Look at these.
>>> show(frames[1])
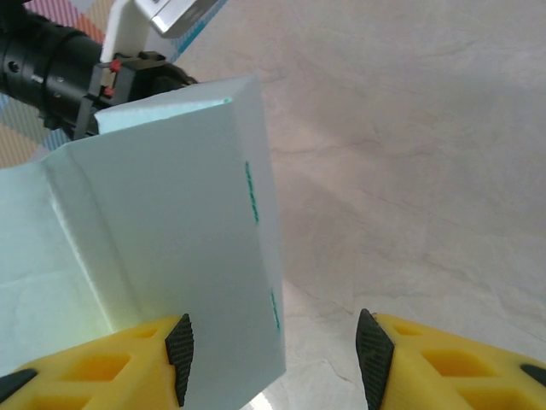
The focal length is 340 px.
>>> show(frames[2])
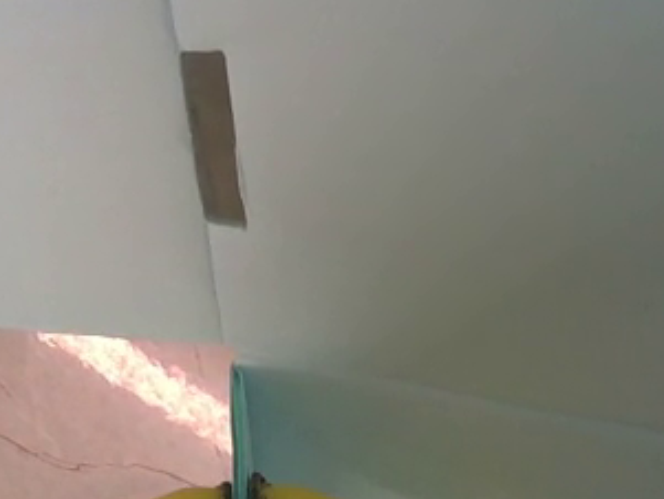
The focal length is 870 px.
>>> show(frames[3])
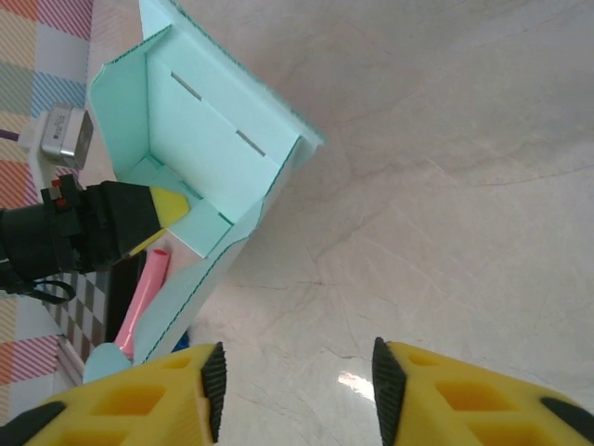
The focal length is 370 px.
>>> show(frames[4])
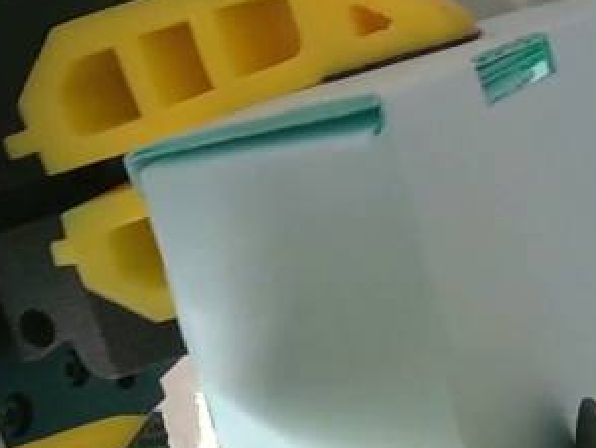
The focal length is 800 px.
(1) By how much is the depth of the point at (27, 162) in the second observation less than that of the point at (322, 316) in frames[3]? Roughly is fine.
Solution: 16 cm
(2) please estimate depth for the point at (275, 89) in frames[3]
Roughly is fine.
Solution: ~31 cm
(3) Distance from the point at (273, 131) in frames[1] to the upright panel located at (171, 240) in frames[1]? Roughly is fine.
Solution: ~39 cm
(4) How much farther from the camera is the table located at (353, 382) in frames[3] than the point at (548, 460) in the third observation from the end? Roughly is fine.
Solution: 15 cm
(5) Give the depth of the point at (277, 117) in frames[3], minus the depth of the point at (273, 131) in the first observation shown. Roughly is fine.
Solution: -29 cm
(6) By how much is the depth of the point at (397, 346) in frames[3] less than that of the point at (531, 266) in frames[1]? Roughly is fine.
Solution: 17 cm
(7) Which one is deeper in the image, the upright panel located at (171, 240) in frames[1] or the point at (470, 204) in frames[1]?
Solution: the point at (470, 204) in frames[1]
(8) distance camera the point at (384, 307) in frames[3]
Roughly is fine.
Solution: ~23 cm
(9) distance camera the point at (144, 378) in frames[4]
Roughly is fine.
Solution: ~16 cm
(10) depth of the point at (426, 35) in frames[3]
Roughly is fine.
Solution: ~22 cm
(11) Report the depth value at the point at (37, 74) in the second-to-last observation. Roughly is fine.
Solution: ~68 cm
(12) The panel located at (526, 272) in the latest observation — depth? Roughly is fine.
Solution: ~9 cm
